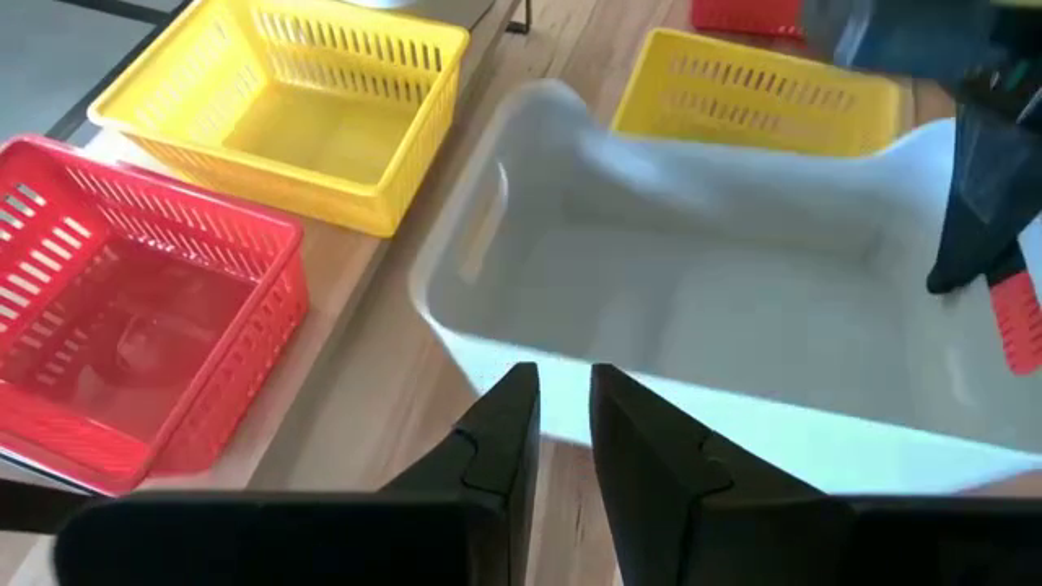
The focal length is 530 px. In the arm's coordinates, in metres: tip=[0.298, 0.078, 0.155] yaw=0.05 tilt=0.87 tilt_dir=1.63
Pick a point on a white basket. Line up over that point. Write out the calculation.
White basket: pixel (710, 266)
Spot straight below the gripper: (553, 510)
Error right in the picture ≈ 0.100 m
Error up in the picture ≈ 0.138 m
Picture right, in the arm's axes = (cos(yaw), sin(yaw)) = (cos(0.05), sin(0.05)) = (0.999, 0.050)
Picture up, in the arm's axes = (-sin(yaw), cos(yaw)) = (-0.050, 0.999)
Move = error right × picture right + error up × picture up = 0.100 × (0.999, 0.050) + 0.138 × (-0.050, 0.999) = (0.093, 0.143) m
Goal = tip + move = (0.298, 0.078) + (0.093, 0.143) = (0.391, 0.221) m
Length of the move = √(0.093² + 0.143²) = 0.171 m
Already lined up (within 0.02 m)? 0.171 ≥ 0.02, so no
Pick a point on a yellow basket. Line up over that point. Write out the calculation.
Yellow basket: pixel (713, 90)
Spot straight below the gripper: (553, 510)
Error right in the picture ≈ 0.116 m
Error up in the picture ≈ 0.261 m
Picture right, in the arm's axes = (cos(yaw), sin(yaw)) = (cos(0.05), sin(0.05)) = (0.999, 0.050)
Picture up, in the arm's axes = (-sin(yaw), cos(yaw)) = (-0.050, 0.999)
Move = error right × picture right + error up × picture up = 0.116 × (0.999, 0.050) + 0.261 × (-0.050, 0.999) = (0.103, 0.267) m
Goal = tip + move = (0.298, 0.078) + (0.103, 0.267) = (0.401, 0.345) m
Length of the move = √(0.103² + 0.267²) = 0.286 m
Already lined up (within 0.02 m)? 0.286 ≥ 0.02, so no
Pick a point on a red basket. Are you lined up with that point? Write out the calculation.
Red basket: pixel (153, 292)
Spot straight below the gripper: (553, 510)
Error right in the picture ≈ -0.226 m
Error up in the picture ≈ 0.115 m
Picture right, in the arm's axes = (cos(yaw), sin(yaw)) = (cos(0.05), sin(0.05)) = (0.999, 0.050)
Picture up, in the arm's axes = (-sin(yaw), cos(yaw)) = (-0.050, 0.999)
Move = error right × picture right + error up × picture up = -0.226 × (0.999, 0.050) + 0.115 × (-0.050, 0.999) = (-0.232, 0.104) m
Goal = tip + move = (0.298, 0.078) + (-0.232, 0.104) = (0.066, 0.182) m
Length of the move = √((-0.232)² + 0.104²) = 0.254 m
Lined up (within 0.02 m)? 0.254 ≥ 0.02, so no
